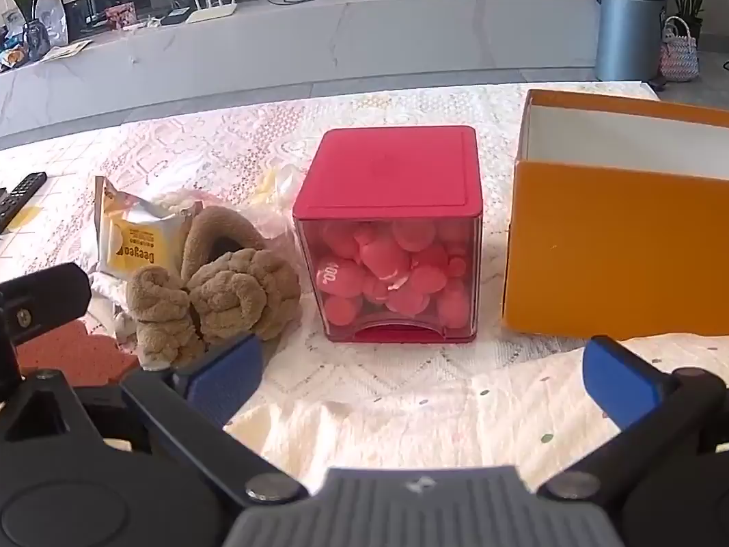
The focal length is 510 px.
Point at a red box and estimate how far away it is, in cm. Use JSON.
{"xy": [389, 204], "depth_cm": 31.3}
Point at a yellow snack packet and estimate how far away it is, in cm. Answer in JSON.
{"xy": [138, 232], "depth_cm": 35.8}
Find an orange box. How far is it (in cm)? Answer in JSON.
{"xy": [658, 217], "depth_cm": 27.4}
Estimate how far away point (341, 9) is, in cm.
170.2
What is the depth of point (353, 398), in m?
0.331
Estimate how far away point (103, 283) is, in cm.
36.9
